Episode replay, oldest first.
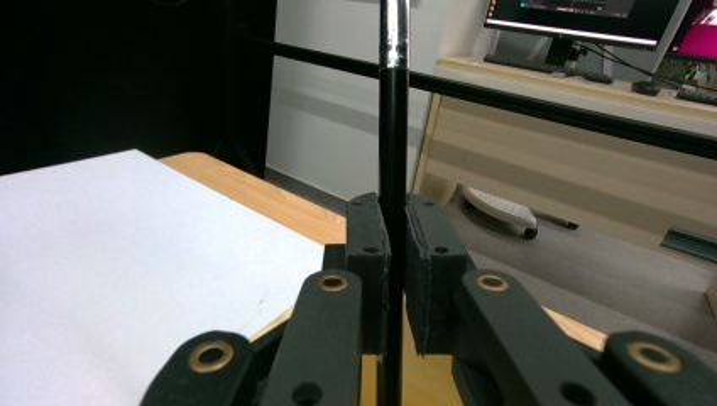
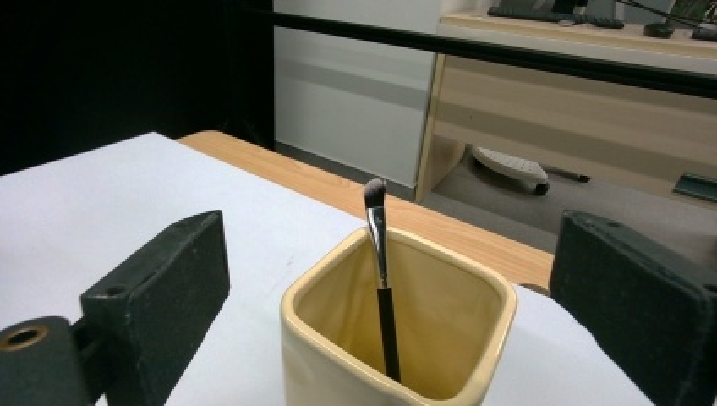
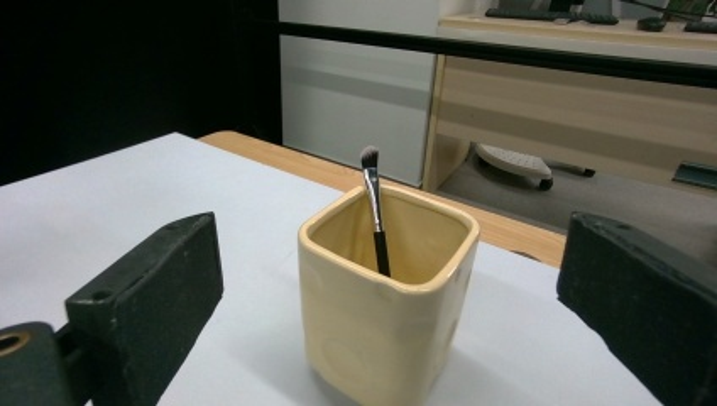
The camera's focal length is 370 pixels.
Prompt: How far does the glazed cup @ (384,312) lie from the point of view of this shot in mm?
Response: 166 mm.

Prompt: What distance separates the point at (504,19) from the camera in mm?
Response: 1302 mm.

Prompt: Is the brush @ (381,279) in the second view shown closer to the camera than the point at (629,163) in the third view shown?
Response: Yes.

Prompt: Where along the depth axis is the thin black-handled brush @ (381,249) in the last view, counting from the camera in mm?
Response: 225 mm.

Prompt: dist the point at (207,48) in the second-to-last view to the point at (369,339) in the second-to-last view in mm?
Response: 1263 mm.

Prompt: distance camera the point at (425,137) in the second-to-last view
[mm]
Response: 1428 mm.

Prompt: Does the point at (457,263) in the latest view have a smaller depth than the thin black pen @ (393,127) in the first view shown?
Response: No.

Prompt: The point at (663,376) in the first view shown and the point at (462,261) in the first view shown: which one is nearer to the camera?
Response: The point at (663,376) in the first view shown.

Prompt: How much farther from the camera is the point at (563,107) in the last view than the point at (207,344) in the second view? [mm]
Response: 930 mm.

